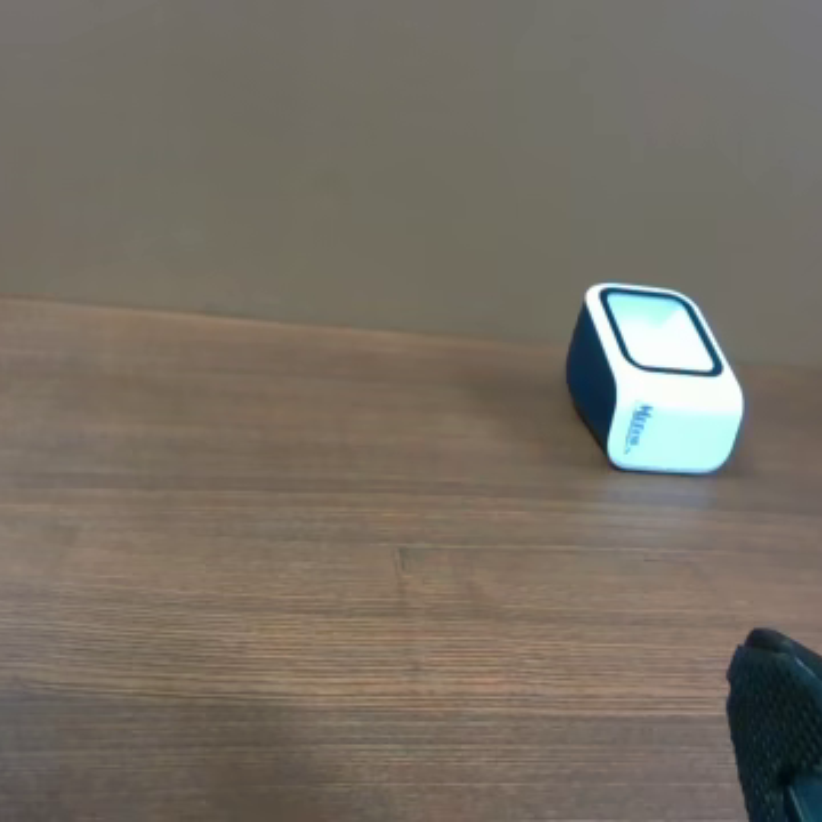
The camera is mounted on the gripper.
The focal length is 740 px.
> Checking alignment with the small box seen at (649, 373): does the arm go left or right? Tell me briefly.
Right, I think.
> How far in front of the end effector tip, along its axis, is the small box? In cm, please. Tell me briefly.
Something like 36.0 cm.
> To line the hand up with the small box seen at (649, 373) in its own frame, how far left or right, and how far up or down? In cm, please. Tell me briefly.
Move the gripper 18.5 cm right and 11.1 cm down.
